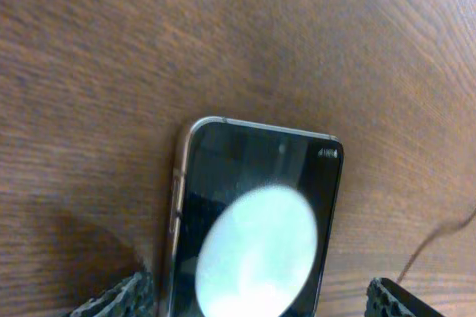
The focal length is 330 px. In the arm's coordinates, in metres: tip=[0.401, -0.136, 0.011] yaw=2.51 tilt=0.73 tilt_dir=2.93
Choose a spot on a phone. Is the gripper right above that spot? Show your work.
Phone: pixel (246, 162)
Spot straight below the gripper: (227, 270)
Error right in the picture: about 0.006 m
Error up in the picture: about 0.037 m
Picture right, in the arm's axes = (cos(yaw), sin(yaw)) = (cos(2.51), sin(2.51)) = (-0.807, 0.590)
Picture up, in the arm's axes = (-sin(yaw), cos(yaw)) = (-0.590, -0.807)
Move = error right * picture right + error up * picture up = 0.006 * (-0.807, 0.590) + 0.037 * (-0.590, -0.807) = (-0.027, -0.026) m
New position = tip + move = (0.401, -0.136) + (-0.027, -0.026) = (0.374, -0.162) m
Length of the move = sqrt((-0.027)^2 + (-0.026)^2) = 0.037 m
Lined up (within 0.02 m)? 0.037 >= 0.02, so no
